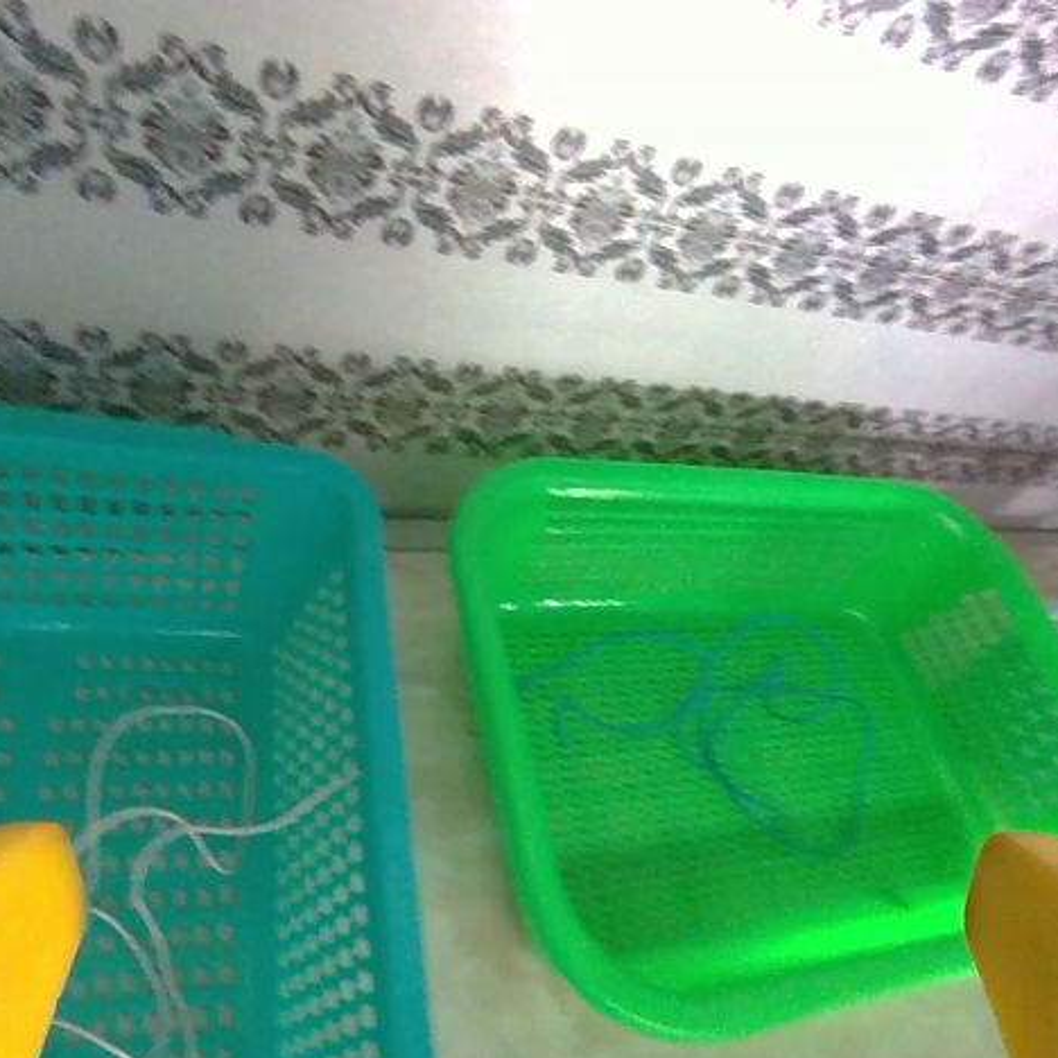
[request] Would a 45 centimetres slot accommodate the green basket widthwise? Reply YES or NO.
[reply] YES.
